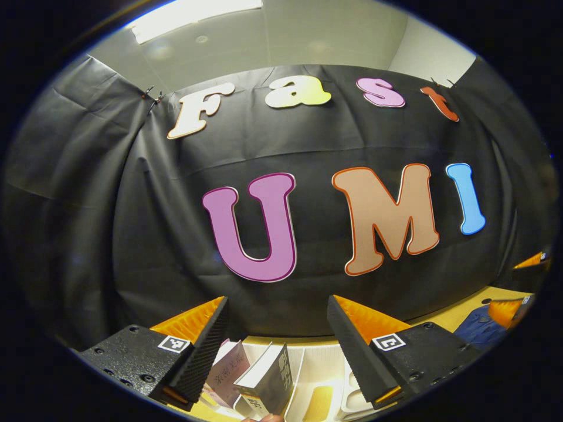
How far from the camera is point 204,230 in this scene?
21.04 inches

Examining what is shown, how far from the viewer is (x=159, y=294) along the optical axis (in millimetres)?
459

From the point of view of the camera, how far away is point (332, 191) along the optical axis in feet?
1.52

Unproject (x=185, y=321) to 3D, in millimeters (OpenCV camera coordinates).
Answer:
(-63, 81, 90)

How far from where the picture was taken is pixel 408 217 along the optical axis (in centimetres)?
43.1

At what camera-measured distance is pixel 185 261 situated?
0.53 m

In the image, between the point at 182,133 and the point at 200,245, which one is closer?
the point at 200,245

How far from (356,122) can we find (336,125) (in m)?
0.07

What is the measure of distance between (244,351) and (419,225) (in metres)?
0.58

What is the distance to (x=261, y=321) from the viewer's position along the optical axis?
50.3 centimetres

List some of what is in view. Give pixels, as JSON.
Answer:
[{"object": "books", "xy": [267, 378]}]

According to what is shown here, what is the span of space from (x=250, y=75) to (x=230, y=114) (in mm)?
311

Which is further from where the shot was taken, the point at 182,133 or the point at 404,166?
the point at 182,133

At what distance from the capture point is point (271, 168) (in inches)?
20.19

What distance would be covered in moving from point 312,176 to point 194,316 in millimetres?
449

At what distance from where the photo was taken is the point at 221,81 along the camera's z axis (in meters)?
0.68

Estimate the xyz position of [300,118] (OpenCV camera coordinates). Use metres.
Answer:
(0.062, -0.341, 0.537)

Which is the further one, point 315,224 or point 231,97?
point 231,97
